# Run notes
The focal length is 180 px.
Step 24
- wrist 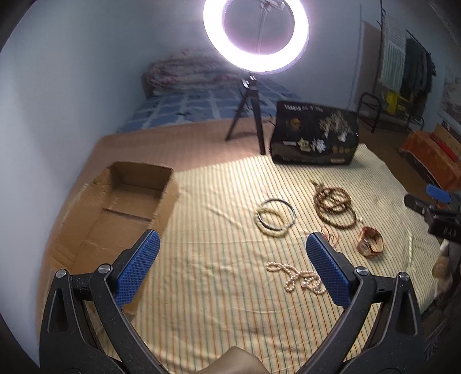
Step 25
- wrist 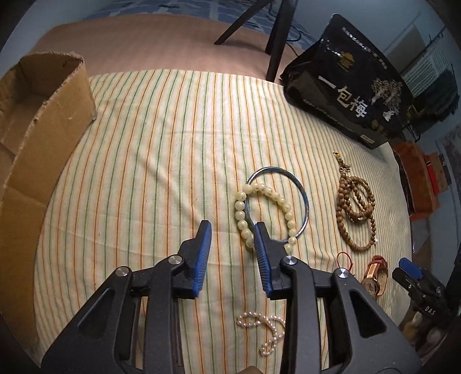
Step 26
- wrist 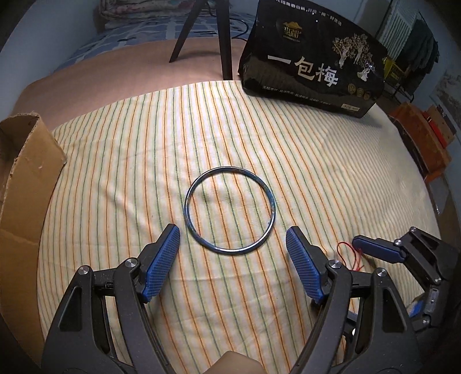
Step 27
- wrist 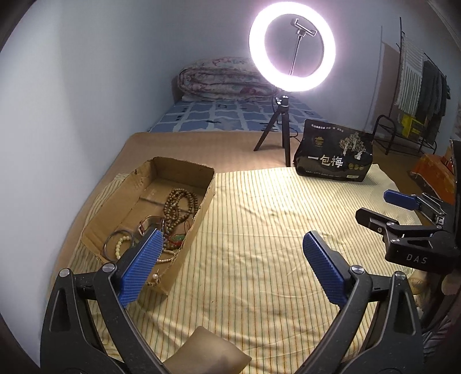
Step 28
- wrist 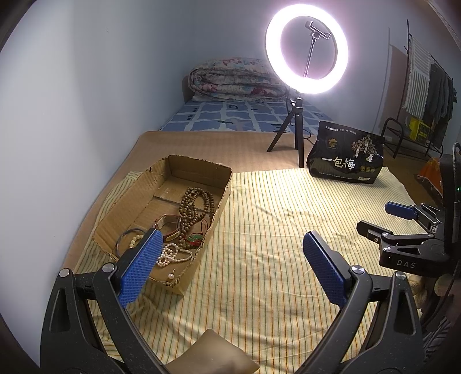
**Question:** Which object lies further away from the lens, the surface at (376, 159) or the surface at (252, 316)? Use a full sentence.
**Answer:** As for the surface at (376, 159) and the surface at (252, 316), the farther away is the surface at (376, 159).

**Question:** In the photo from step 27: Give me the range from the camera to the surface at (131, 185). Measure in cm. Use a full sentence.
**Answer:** The camera sees the surface at (131, 185) at a depth of 33.7 cm.

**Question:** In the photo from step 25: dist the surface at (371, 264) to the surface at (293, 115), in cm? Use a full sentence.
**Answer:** The segment joining the surface at (371, 264) and the surface at (293, 115) has a length of 23.1 cm.

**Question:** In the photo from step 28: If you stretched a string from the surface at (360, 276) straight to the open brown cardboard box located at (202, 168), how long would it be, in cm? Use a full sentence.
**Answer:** The segment joining the surface at (360, 276) and the open brown cardboard box located at (202, 168) has a length of 36.2 cm.

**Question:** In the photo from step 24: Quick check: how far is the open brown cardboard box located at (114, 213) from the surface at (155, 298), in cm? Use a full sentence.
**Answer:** Between the open brown cardboard box located at (114, 213) and the surface at (155, 298), the distance is 18.7 cm.

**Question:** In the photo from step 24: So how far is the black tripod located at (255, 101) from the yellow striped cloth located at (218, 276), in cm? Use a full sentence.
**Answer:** A straight line from the black tripod located at (255, 101) to the yellow striped cloth located at (218, 276) would be 38.9 cm long.

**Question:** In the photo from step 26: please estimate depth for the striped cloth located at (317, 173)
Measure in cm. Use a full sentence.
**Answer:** The z-distance from the camera to the striped cloth located at (317, 173) is 16.4 cm.

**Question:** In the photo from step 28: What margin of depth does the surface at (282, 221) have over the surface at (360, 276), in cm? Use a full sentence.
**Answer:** Compared with the surface at (360, 276), the surface at (282, 221) is farther from the lens by 27.7 cm.

